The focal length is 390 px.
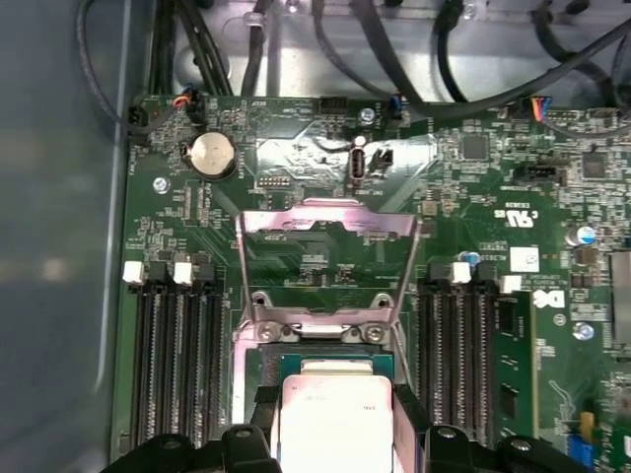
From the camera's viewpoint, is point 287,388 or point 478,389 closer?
point 287,388

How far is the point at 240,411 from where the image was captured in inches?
6.64

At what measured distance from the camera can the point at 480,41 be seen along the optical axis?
20.4 cm

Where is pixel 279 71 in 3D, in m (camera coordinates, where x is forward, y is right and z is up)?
(0.201, -0.018, 0.087)

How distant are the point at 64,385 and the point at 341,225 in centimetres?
12.5

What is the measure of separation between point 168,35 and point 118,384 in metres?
0.173

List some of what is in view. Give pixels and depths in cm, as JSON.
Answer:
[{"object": "cpu cover", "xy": [325, 216], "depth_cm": 12.7}]

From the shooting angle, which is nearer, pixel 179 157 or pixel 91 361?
pixel 91 361

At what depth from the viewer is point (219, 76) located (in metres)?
0.196

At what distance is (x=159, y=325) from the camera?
0.561 ft

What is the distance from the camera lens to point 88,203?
0.154 meters

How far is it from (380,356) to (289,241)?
2.48 inches

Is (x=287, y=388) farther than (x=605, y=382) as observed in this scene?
No

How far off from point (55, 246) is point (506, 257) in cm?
18.4

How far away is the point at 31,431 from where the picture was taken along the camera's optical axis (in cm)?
12.3

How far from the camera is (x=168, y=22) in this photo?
7.97 inches

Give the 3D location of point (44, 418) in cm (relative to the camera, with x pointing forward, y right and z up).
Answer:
(12.9, -9.0, -5.9)

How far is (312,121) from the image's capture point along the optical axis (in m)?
0.184
